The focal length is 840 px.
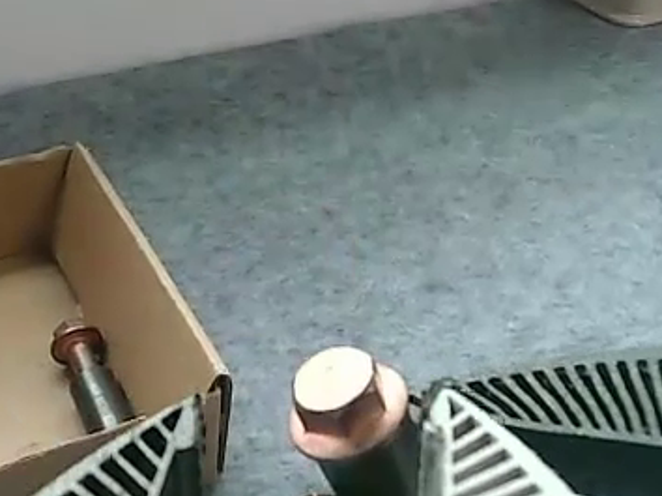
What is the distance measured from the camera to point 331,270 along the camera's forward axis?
39.4 centimetres

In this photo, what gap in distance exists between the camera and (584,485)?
15.4 centimetres

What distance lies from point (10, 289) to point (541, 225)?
0.26 metres

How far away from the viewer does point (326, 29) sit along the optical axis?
1.922 ft

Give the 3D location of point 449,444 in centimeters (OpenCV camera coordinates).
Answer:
(1.5, 2.5, 10.9)

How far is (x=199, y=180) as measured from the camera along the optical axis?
437mm

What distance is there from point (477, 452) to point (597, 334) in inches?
11.49

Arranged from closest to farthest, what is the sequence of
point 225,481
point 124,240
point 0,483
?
point 0,483 < point 225,481 < point 124,240

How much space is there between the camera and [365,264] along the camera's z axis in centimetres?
40.0

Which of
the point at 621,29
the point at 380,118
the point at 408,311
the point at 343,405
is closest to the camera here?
the point at 343,405

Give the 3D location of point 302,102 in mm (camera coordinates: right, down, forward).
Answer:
(-18, -87, 510)

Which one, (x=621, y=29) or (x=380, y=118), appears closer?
(x=380, y=118)

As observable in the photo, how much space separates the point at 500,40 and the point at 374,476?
0.50 m

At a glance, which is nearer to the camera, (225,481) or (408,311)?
(225,481)

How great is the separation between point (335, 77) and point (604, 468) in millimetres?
415

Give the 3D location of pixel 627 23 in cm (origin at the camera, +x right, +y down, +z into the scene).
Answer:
(20.7, -15.7, 63.8)

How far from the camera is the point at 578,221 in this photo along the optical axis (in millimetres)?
447

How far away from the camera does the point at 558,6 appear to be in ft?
2.15

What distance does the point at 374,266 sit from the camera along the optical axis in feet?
1.31

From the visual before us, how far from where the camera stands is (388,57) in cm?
56.6

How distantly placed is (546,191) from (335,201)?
4.50 inches

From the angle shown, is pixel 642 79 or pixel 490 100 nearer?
pixel 490 100

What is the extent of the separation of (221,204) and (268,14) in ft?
0.60
